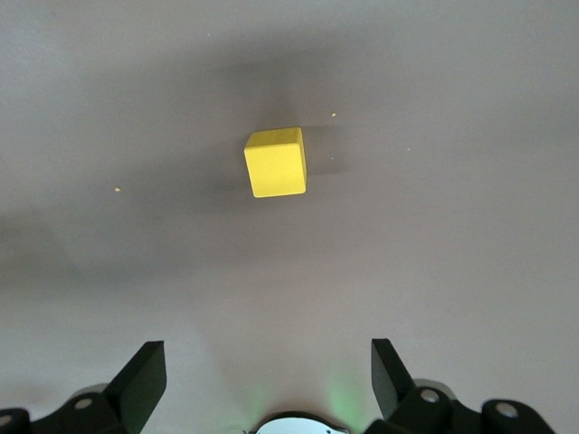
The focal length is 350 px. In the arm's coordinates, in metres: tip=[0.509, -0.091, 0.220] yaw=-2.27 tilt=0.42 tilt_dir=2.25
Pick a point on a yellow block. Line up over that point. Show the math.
Yellow block: pixel (274, 151)
Spot straight below the gripper: (293, 182)
Offset right in the image ≈ -0.017 m
Offset up in the image ≈ 0.031 m
Image right, in the arm's axes = (cos(yaw), sin(yaw)) = (cos(-2.27), sin(-2.27)) = (-0.644, -0.765)
Image up, in the arm's axes = (-sin(yaw), cos(yaw)) = (0.765, -0.644)
Move = offset right × image right + offset up × image up = -0.017 × (-0.644, -0.765) + 0.031 × (0.765, -0.644) = (0.035, -0.007) m
Goal = tip + move = (0.509, -0.091) + (0.035, -0.007) = (0.544, -0.098) m
Distance to move = √(0.035² + (-0.007)²) = 0.036 m
Lined up before moving (within 0.02 m)? 0.036 ≥ 0.02, so no
